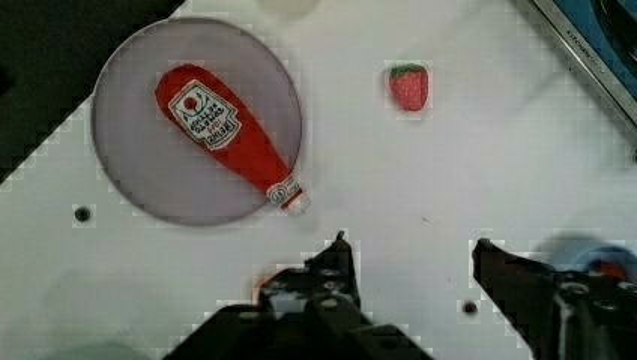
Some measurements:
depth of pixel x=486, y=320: 21.8 in.
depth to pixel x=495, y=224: 22.2 in.
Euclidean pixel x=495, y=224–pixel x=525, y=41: 8.9 in.
